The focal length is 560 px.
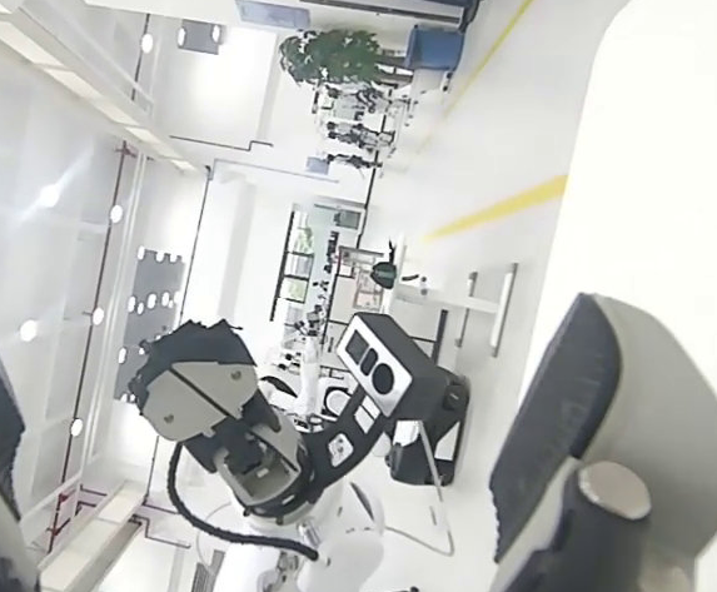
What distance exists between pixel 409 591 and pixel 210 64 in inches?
252.51

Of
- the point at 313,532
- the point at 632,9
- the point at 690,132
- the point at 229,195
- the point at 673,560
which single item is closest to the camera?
the point at 673,560

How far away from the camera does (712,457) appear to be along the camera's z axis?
0.278ft

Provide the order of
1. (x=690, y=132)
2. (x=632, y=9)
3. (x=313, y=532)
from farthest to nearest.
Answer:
(x=632, y=9)
(x=690, y=132)
(x=313, y=532)

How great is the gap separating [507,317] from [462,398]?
1.737ft

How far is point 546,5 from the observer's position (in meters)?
3.29

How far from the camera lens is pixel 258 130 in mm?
7162

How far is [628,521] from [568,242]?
0.69m

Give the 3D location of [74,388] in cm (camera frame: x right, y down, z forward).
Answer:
(-384.5, 124.7, 693.6)

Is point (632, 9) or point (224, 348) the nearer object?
point (224, 348)

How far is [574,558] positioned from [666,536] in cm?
1.9

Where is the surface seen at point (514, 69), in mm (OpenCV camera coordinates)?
(899, -1374, 3576)

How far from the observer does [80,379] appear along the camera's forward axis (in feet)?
23.20

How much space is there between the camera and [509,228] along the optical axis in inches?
122.08

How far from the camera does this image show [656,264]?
1.784ft

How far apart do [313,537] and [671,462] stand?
1.034 ft

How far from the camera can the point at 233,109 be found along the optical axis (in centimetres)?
714.1

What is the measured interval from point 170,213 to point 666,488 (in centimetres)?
775.6

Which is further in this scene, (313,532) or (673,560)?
(313,532)

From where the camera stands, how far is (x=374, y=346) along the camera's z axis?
337 millimetres

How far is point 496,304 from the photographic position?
3.04m

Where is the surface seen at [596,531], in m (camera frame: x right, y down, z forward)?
(0.027, 0.028, 0.073)

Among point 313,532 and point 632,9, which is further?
point 632,9
